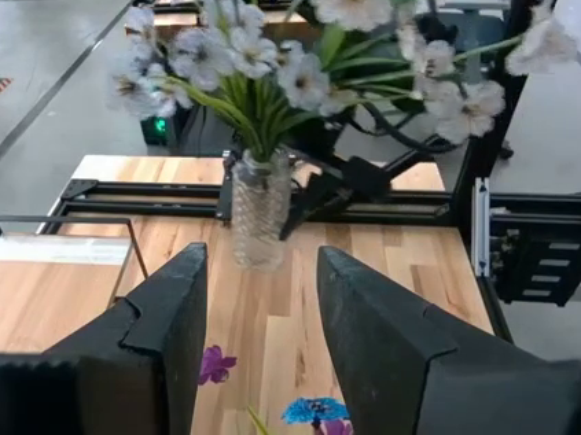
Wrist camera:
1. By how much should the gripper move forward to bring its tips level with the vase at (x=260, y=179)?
about 27.5 centimetres
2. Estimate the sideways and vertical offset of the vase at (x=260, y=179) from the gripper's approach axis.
right: 1.7 centimetres, down: 6.8 centimetres
